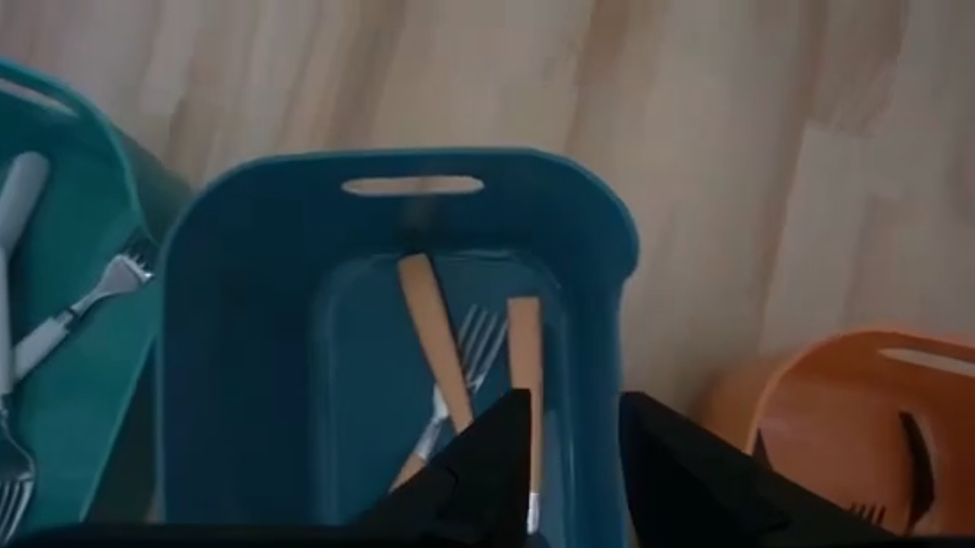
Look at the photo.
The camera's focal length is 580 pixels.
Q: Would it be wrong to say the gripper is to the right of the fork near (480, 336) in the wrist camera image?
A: No
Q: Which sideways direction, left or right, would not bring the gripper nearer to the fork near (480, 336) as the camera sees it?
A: Right
